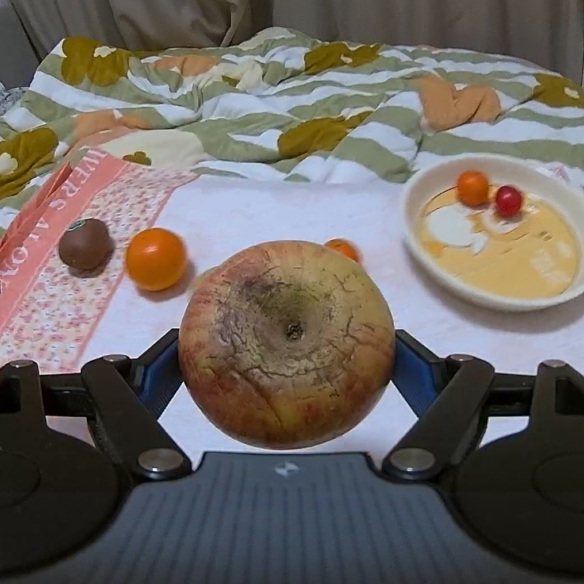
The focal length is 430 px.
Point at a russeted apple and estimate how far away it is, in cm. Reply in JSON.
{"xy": [285, 350], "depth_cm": 10.8}
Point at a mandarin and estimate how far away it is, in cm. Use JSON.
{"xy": [155, 258], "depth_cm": 35.4}
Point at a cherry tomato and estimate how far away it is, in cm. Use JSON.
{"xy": [508, 201], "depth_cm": 37.3}
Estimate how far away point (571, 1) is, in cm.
100.1
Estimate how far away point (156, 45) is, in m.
1.42
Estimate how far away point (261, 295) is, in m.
0.12
